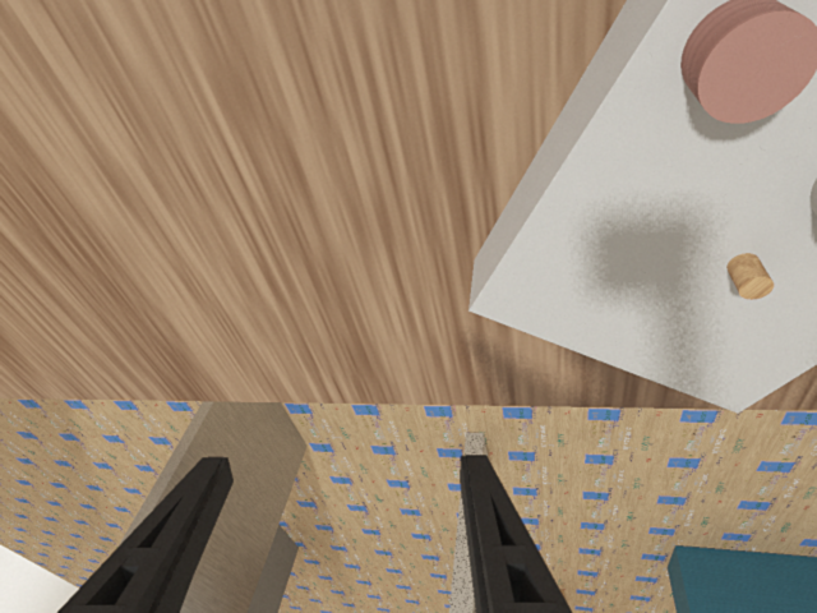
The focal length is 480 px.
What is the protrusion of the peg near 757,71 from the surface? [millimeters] 18 millimetres
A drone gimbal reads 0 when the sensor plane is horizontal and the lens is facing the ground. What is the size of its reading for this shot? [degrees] 44°
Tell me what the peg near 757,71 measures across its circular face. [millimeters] 25 millimetres
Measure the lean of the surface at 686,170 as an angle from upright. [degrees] 90°
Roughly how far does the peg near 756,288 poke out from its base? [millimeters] 13 millimetres
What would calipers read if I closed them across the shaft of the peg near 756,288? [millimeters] 10 millimetres
